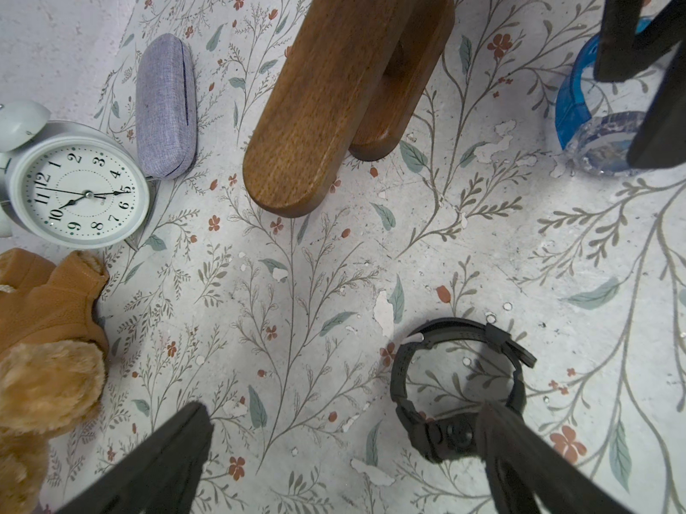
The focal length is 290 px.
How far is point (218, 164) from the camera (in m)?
0.291
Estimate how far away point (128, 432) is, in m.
0.300
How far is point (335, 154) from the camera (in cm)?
15.4
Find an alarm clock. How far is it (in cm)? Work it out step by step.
Position in the image: (65, 183)
Endpoints: (42, 238), (59, 121)
Size in pixels = sqrt((59 - 42)^2 + (238 - 121)^2) = 118 px
Physical size: about 9.8 cm
Distance = focal length * physical size / size in pixels = 290 * 9.8 / 118 = 24.1 cm
